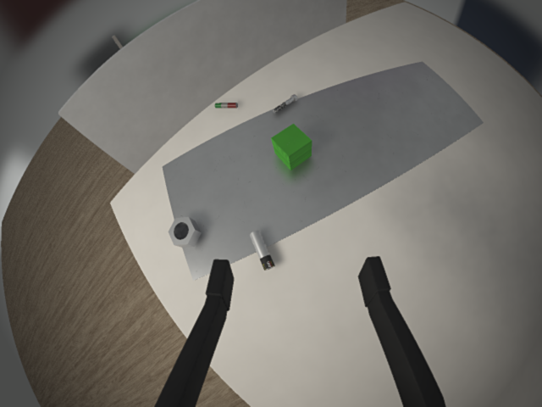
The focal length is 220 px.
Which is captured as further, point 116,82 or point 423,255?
point 116,82

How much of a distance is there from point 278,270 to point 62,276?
7.888 feet

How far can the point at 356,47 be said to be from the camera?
396mm

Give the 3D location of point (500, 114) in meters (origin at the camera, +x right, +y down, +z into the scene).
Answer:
(0.558, -0.217, 0.283)

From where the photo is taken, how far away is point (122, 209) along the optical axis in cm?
33.8

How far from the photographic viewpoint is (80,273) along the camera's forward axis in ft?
4.343

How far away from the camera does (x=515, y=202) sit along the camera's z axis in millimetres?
222

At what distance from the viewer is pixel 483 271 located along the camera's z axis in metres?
0.206

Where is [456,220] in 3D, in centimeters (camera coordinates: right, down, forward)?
(27.5, 2.6, 24.2)

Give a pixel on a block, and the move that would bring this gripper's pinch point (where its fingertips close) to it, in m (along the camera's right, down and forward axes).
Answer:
[292,146], offset (0.012, -0.112, 0.155)

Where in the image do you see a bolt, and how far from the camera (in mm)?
[286, 103], 343 mm

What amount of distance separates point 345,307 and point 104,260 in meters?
1.799

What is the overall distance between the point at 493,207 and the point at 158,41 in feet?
2.762

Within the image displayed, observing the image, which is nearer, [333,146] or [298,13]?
[333,146]

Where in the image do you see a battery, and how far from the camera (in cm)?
(262, 250), 26.1 cm

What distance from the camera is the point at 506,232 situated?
0.213 metres

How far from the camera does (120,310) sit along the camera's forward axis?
1170 mm

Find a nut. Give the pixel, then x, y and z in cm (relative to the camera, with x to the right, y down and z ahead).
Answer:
[178, 231], at (-13.3, 4.0, 29.3)

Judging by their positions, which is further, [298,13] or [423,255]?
[298,13]

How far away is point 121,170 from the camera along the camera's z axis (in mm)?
1589

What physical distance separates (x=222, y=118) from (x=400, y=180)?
0.314 m
